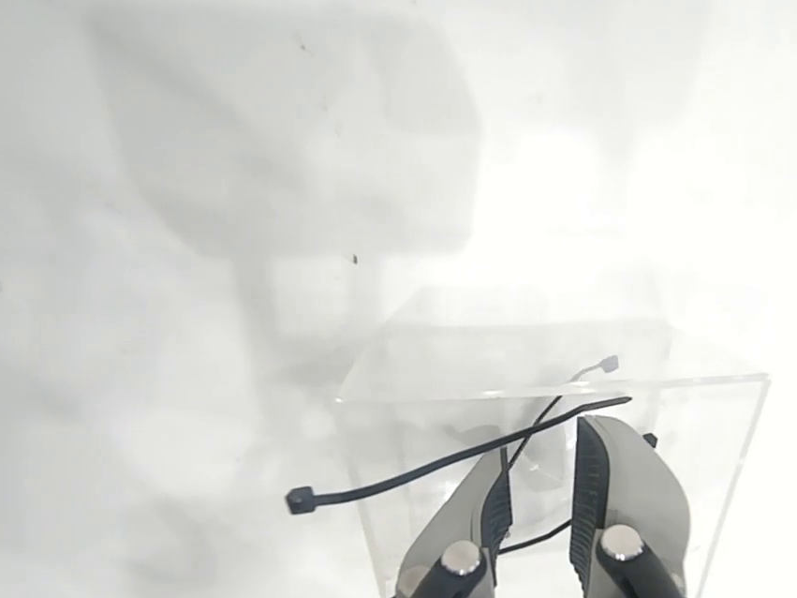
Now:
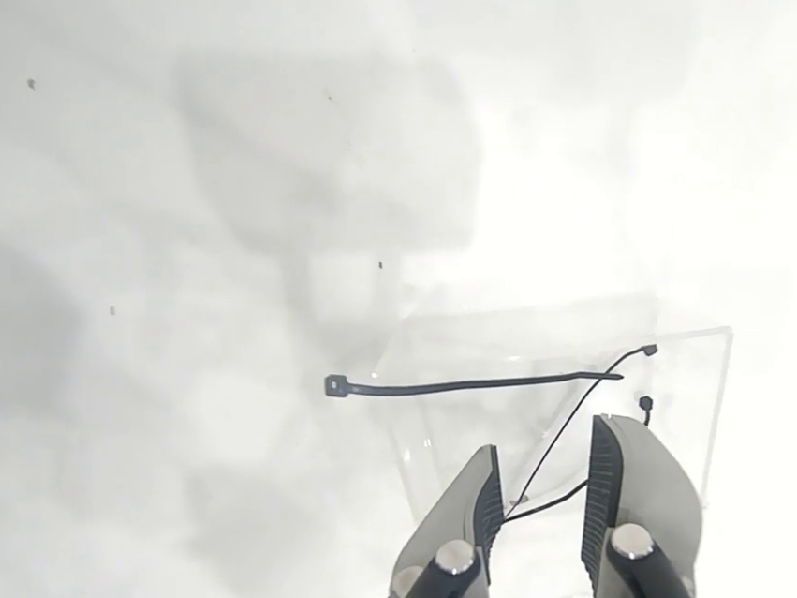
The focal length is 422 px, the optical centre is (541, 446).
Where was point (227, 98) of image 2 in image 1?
[170, 40]
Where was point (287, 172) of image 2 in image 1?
[243, 140]
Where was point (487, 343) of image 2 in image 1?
[477, 362]
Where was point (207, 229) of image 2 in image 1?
[136, 200]
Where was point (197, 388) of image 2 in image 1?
[115, 393]
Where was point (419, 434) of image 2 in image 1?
[390, 466]
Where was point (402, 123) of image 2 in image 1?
[393, 95]
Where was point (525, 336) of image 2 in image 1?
[522, 357]
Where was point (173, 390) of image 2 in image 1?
[84, 394]
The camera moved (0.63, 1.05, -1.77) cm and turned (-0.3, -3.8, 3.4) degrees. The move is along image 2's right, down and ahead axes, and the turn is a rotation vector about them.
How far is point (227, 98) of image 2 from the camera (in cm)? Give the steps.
In image 1: (170, 40)
Lens distortion: small
Without the rotation = (170, 40) rotated by (0.3, 3.8, -3.4) degrees = (194, 79)
Disparity in x = 194 − 227 = -33 px
Pixels from centre = 194 − 541 = -347 px
Depth = (focal length × move right − pixels from centre × move ahead) / disparity = (422 × 0.63 − (-347) × (-1.77)) / (-33) = (265.86 − 614.19) / (-33) = -348.33 / (-33) = 10.6 cm
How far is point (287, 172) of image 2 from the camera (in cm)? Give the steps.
In image 1: (243, 140)
Lens distortion: small
Without the rotation = (243, 140) rotated by (0.3, 3.8, -3.4) degrees = (266, 167)
Disparity in x = 266 − 287 = -21 px
Pixels from centre = 266 − 541 = -275 px
Depth = (focal length × move right − pixels from centre × move ahead) / disparity = (422 × 0.63 − (-275) × (-1.77)) / (-21) = (265.86 − 486.75) / (-21) = -220.89 / (-21) = 10.5 cm
